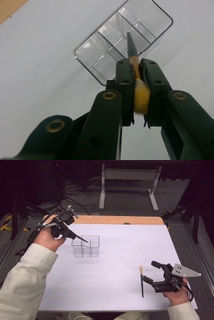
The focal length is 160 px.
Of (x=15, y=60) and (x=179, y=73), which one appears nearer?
(x=179, y=73)

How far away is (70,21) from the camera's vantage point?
30.9 centimetres

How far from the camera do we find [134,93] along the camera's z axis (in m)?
0.090

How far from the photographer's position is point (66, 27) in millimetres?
310

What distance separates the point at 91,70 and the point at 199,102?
0.691ft

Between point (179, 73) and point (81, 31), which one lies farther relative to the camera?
point (81, 31)

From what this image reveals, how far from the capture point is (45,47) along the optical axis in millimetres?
312

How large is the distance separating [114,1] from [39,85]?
216 mm

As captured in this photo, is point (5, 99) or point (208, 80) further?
point (5, 99)

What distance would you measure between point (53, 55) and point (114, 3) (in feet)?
0.514

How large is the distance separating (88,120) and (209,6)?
334mm

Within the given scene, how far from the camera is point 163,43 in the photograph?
28.3 cm

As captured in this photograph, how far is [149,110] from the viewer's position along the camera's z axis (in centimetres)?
8.7

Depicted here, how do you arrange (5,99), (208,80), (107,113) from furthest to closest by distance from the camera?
(5,99) > (208,80) > (107,113)

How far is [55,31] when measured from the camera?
312mm

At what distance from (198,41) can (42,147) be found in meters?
0.309

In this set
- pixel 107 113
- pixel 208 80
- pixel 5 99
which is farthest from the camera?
pixel 5 99

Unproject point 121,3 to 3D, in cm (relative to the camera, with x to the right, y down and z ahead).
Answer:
(2.8, -14.8, 29.8)

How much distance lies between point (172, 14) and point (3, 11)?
1.111 ft

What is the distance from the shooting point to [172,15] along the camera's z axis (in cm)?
28.4

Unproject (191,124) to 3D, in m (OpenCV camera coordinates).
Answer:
(0.033, 0.017, 0.057)

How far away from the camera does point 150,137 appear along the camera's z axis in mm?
276

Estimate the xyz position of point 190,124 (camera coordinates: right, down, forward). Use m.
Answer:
(0.032, 0.017, 0.057)
